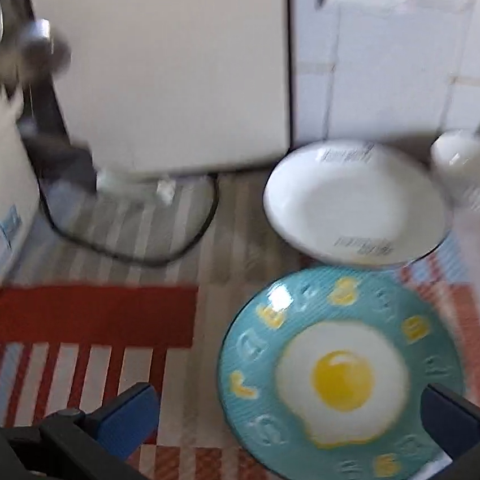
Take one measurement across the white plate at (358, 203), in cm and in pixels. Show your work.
Actual span ≈ 20.8 cm
Edges: (264, 195), (450, 211)
Span in pixels = √((450 - 264)² + (211 - 195)²) = 187 px
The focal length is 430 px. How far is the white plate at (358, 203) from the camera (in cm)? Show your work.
Depth = focal length × actual span / span in pixels = 430 × 20.8 / 187 = 47.8 cm
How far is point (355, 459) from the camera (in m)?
0.304
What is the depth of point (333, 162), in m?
0.517
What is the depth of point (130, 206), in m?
0.492
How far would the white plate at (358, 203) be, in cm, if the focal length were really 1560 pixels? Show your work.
Depth = focal length × actual span / span in pixels = 1560 × 20.8 / 187 = 173.5 cm
